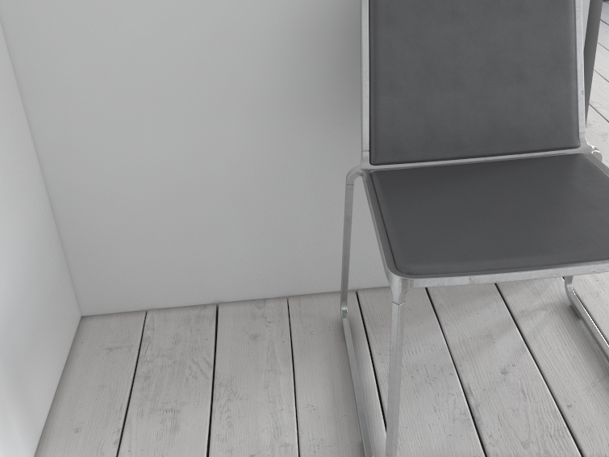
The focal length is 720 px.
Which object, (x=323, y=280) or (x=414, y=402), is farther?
(x=323, y=280)

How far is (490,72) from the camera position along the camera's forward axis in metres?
1.36

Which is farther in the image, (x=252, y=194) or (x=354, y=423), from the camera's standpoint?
(x=252, y=194)

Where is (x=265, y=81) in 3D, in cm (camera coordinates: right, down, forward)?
(-8, -31, 151)

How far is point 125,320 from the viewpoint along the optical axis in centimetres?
177

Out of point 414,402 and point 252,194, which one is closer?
point 414,402

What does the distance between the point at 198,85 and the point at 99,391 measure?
683mm

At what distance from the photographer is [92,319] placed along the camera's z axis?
1.78 metres

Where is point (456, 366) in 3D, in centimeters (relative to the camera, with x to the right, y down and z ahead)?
(33, 30, 154)

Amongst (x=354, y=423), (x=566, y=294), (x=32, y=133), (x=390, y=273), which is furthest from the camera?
(x=566, y=294)

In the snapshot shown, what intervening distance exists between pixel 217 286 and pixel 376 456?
2.01ft

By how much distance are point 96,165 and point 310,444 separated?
0.75m

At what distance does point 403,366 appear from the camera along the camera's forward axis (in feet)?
5.10

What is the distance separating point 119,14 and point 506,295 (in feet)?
3.57

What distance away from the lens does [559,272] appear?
41.4 inches

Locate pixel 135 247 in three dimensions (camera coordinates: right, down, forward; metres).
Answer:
(-0.40, 0.04, 1.70)

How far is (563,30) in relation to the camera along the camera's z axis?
1337 mm

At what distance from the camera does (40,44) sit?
1.44m

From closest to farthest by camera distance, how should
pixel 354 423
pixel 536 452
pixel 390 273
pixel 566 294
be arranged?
pixel 390 273, pixel 536 452, pixel 354 423, pixel 566 294

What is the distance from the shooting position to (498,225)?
1164 mm

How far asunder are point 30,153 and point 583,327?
1.28m

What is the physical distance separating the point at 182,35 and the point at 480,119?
622mm

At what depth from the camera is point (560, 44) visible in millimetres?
1344
